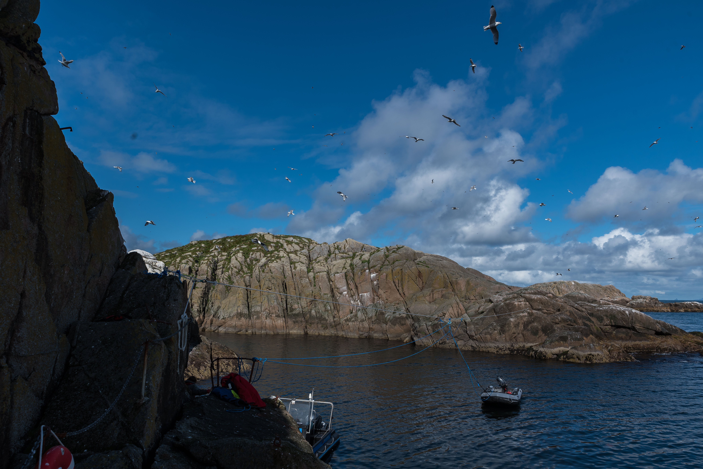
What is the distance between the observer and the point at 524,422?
2283cm

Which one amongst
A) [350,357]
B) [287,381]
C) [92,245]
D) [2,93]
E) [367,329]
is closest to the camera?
[2,93]

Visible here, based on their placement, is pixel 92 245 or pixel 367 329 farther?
pixel 367 329

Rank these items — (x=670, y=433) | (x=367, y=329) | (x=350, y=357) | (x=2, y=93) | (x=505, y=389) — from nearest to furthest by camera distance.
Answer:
(x=2, y=93)
(x=670, y=433)
(x=505, y=389)
(x=350, y=357)
(x=367, y=329)

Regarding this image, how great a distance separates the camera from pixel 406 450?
18812mm

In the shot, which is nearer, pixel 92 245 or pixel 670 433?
pixel 92 245

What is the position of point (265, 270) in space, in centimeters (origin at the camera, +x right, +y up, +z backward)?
(-1896, -792, -7738)

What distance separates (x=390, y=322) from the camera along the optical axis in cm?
6219

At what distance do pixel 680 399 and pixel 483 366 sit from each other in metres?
15.6

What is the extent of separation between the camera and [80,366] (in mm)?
10867

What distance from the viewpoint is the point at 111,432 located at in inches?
384

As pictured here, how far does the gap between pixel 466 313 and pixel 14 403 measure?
174ft

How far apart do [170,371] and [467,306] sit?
5087 cm

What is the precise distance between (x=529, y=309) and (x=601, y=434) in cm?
2801

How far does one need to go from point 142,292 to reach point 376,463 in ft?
44.8

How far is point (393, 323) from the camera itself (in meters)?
61.9

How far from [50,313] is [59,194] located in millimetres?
3832

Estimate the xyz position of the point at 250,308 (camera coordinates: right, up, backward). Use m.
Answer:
(-20.71, -15.06, -72.12)

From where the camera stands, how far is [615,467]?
56.0 ft

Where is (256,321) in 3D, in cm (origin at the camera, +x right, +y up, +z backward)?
(-1914, -1745, -7075)

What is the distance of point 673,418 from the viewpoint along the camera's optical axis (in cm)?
2333

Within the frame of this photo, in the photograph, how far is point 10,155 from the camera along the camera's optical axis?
998 cm

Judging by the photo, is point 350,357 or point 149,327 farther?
point 350,357
